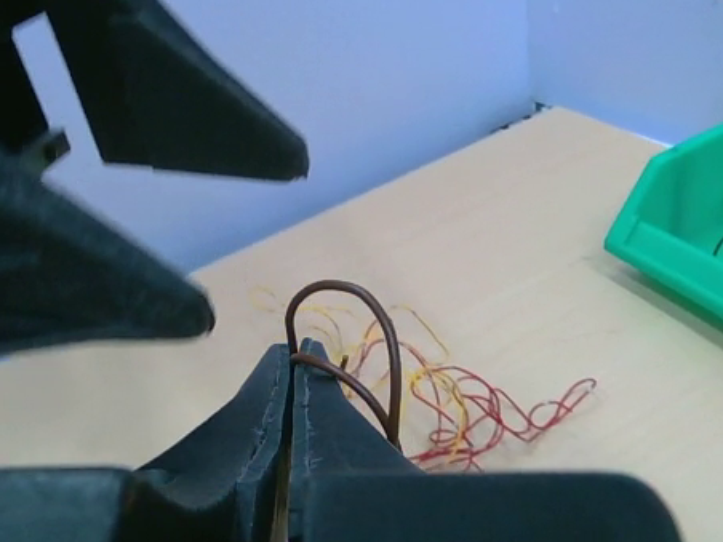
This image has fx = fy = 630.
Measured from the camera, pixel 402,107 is 0.664 m away.
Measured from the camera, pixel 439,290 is 0.488 m away.
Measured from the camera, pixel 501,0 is 0.661 m away.
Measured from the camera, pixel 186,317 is 0.137 m away.
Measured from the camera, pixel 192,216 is 0.609 m away.
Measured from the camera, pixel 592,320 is 0.430 m away.
